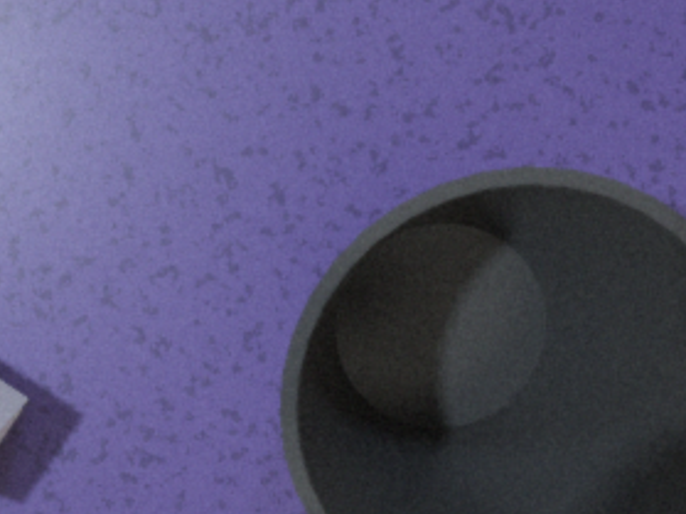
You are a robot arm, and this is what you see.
true distance pixel (x=227, y=276) to the cup @ (x=522, y=394)	8 cm
camera range to the cup @ (x=522, y=394)	25 cm
lens-to-pixel (x=227, y=276) distance	24 cm
pixel (x=559, y=493) z-depth	21 cm
pixel (x=259, y=419) z-depth	25 cm
